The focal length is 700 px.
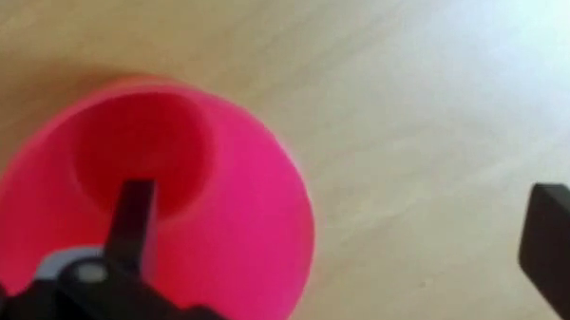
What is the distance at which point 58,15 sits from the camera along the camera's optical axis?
0.221 m

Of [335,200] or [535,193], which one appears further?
[335,200]

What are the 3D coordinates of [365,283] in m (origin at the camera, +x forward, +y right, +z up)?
(0.274, 0.030, -0.047)

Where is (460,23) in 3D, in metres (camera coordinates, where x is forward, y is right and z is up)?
(0.253, 0.061, 0.049)

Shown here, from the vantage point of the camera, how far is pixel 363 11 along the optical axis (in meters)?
0.244

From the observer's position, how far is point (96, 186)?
234 millimetres

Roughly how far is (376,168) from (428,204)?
2.6 cm

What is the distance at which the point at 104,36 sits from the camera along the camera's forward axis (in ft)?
0.744

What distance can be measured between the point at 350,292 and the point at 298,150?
0.201ft

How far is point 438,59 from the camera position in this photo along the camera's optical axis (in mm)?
255

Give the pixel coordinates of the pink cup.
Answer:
(261, 215)

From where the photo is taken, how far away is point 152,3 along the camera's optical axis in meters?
0.227

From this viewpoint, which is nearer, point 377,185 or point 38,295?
point 38,295

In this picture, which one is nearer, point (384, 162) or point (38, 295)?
point (38, 295)

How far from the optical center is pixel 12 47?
0.725 feet

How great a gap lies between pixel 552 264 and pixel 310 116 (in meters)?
0.113

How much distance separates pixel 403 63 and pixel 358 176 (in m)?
0.044

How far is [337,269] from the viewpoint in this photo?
270 millimetres
